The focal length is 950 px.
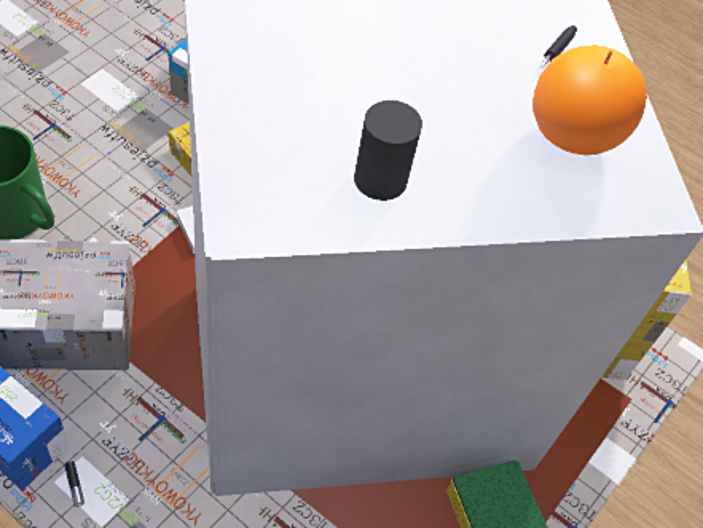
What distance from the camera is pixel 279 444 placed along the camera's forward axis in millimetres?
823

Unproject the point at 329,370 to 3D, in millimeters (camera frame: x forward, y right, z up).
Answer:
(722, -17, -82)

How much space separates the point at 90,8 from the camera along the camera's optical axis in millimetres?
1270

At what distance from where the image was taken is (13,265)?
0.931 meters

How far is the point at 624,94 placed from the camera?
61.5 centimetres

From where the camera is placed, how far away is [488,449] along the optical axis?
2.945ft

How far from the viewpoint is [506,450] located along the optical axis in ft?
2.976

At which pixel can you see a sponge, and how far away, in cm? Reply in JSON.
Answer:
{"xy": [502, 525], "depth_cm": 88.5}

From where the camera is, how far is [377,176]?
60.4 cm

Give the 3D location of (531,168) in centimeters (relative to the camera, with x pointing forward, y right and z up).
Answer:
(65.3, 12.0, 6.4)

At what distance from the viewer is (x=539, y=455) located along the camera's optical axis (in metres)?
0.929

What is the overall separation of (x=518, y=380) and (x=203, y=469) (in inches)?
12.99
